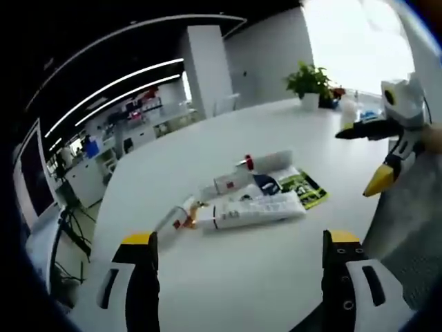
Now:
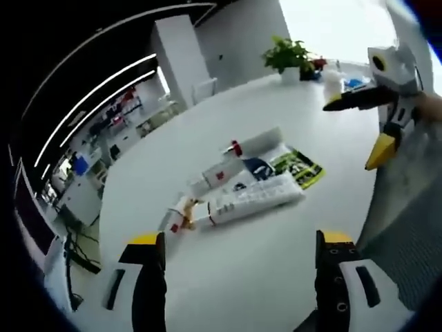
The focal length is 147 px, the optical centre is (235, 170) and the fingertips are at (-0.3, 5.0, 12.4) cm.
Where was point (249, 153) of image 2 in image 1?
[260, 169]
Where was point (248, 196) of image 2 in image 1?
[253, 207]
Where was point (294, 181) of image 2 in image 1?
[298, 201]
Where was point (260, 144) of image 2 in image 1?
[271, 163]
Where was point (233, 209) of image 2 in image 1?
[238, 217]
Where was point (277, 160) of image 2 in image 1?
[285, 180]
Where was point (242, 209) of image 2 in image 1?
[246, 218]
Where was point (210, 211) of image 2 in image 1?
[215, 215]
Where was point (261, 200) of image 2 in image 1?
[265, 213]
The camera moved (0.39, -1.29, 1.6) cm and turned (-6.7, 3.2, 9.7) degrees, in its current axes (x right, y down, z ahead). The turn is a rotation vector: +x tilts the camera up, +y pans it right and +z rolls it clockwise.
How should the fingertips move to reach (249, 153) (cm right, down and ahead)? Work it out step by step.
Match in image 1: (260, 169)
Lens distortion: small
Corrected for the turn = (260, 169) rotated by (6.7, -3.2, -9.7) degrees = (250, 148)
Disparity in y = 148 - 153 = -5 px, too small to triangulate
Estimated depth ≈ 34.1 cm
Right of the camera ≈ 3.3 cm
Down from the camera ≈ -4.1 cm
From the fingertips = (right, down, depth) - fingertips = (3.3, -4.1, 34.1) - (-0.3, 5.0, 12.4) = (3.6, -9.1, 21.7) cm
Between the fingers? no
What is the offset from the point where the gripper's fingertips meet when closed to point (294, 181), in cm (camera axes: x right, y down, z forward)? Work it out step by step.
Match in image 1: (298, 201)
Lens distortion: small
Corrected for the turn = (298, 201) rotated by (6.7, -3.2, -9.7) degrees = (290, 173)
Disparity in y = 173 - 181 = -8 px, too small to triangulate
Estimated depth ≈ 24.1 cm
Right of the camera ≈ 10.3 cm
Down from the camera ≈ 1.9 cm
From the fingertips = (right, down, depth) - fingertips = (10.3, 1.9, 24.1) - (-0.3, 5.0, 12.4) = (10.6, -3.1, 11.7) cm
Between the fingers? no
